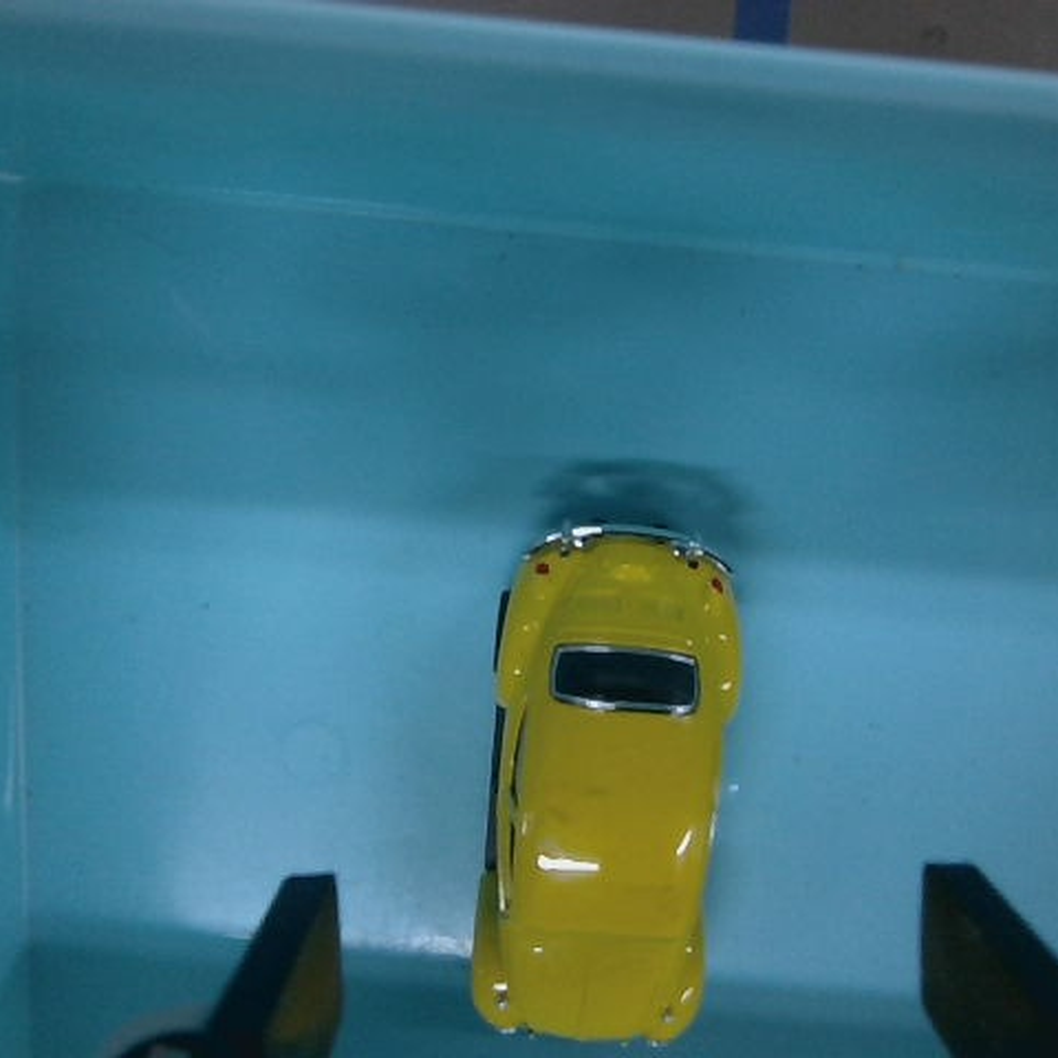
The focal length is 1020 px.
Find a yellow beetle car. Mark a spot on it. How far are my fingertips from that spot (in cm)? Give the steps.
Where the fingertips would meet: pixel (626, 905), depth: about 16.0 cm
Yellow beetle car: pixel (609, 805), depth: about 18.1 cm
Forward = object depth - fingertip depth = 18.1 - 16.0 = 2.1 cm
Right of the fingertips: about -0.2 cm
Down from the fingertips: about -1.0 cm
Total distance = sqrt(forward^2 + right^2 + down^2) = sqrt(2.1^2 + (-0.2)^2 + (-1.0)^2) = 2.3 cm
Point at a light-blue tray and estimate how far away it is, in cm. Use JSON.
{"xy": [239, 662], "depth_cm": 21.5}
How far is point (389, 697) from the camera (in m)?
0.22
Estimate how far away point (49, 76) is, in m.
0.12
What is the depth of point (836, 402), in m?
0.20
